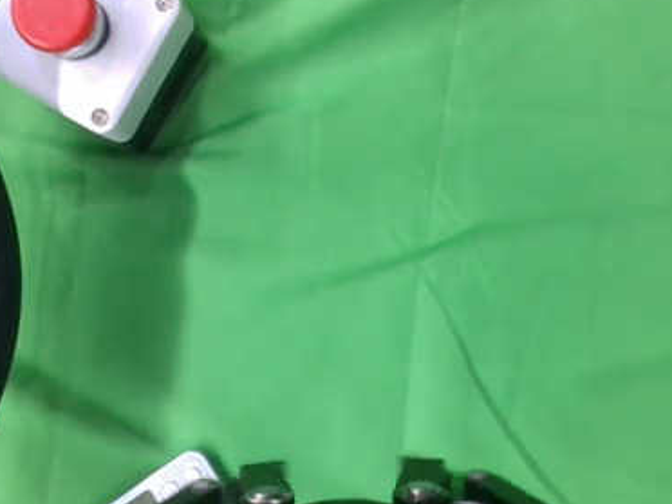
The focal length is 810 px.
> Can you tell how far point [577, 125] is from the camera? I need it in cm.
Roughly 41.8 centimeters from the viewpoint.
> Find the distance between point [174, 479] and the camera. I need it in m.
Point [174, 479] sits about 0.412 meters away.
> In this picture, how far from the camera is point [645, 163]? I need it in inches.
It's 16.4 inches away.
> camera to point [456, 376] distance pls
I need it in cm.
About 41.6 centimeters.
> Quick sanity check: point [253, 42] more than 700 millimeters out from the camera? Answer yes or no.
No
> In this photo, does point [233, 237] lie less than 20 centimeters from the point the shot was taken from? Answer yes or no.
No
